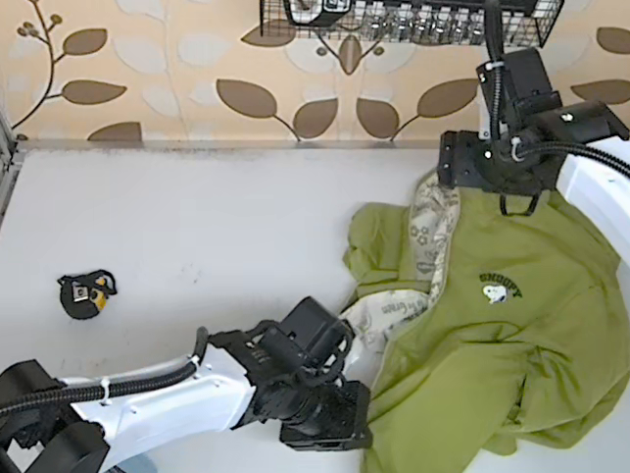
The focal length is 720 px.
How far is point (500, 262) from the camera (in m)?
0.99
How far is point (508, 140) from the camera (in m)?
0.70
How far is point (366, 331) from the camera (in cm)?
96.3
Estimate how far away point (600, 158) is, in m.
0.60
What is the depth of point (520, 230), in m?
1.01
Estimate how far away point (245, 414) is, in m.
0.63
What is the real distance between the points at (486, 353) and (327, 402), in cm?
25.3
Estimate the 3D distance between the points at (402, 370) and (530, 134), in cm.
38.8
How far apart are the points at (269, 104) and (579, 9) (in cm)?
49.8
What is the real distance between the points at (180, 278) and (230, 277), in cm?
7.4
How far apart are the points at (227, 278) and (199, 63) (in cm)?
34.7
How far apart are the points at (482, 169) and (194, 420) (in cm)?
42.7
